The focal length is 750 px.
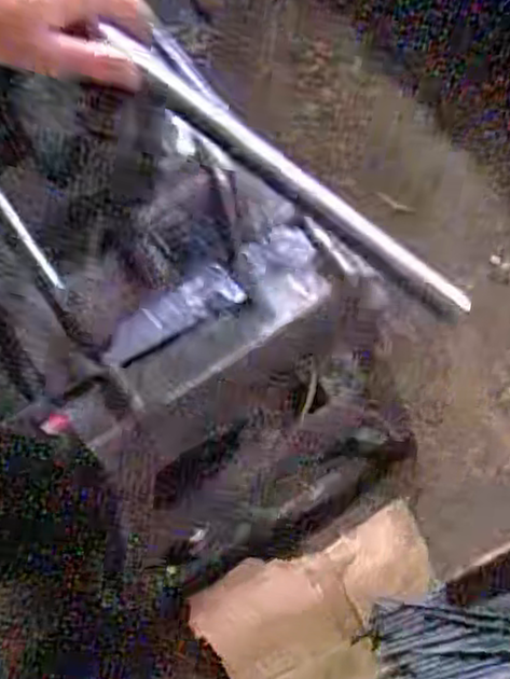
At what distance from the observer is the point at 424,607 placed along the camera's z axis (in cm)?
113.1

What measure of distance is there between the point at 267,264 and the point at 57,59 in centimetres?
23.5

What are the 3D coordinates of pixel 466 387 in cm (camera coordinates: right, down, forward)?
(37.6, 8.9, 131.9)

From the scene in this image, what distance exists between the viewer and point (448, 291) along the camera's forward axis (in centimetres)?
40.3

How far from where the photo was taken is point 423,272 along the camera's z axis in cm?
40.5

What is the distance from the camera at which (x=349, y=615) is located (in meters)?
1.16

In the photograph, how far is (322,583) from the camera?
3.798ft

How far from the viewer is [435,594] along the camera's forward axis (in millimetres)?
1131

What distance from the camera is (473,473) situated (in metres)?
1.29

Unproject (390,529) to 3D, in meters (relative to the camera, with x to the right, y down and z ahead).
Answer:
(0.219, 0.306, 1.164)

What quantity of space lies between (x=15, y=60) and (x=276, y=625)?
3.082 ft

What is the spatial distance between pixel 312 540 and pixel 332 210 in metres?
0.82

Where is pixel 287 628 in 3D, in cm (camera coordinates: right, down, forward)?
(5.3, 46.9, 116.2)

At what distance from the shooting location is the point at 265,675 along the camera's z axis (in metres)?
1.13

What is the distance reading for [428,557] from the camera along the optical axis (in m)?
1.15
